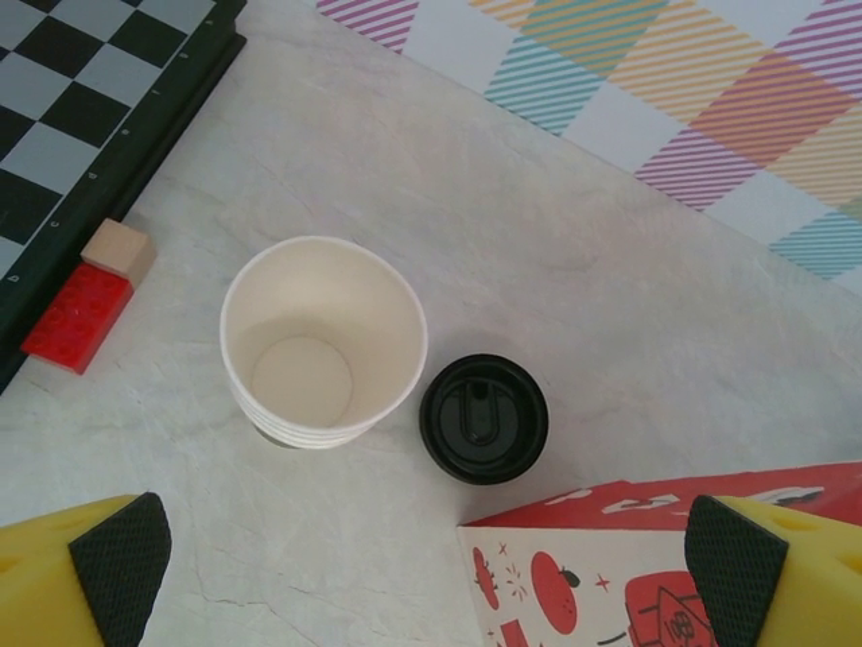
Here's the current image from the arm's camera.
### Holding which one near the lens would still let the robot see more of the scene, the black lid or the tan block at x=121, y=250?
the tan block

### Which way should a virtual pan shift the view, right or left, so that the tan block at x=121, y=250 drifts toward the edge?
right

### Turn this picture upside down. Is the tan block at x=121, y=250 then on the right or left of the black lid?
right

### Tap the black lid on its side farthest from the red block at x=82, y=313. Does it scoot left or right as the camera sees it?
left

### Which way, right or left, should you tell someone standing behind the camera and facing the same way to turn so the red block at x=82, y=313 is straight ahead?
left

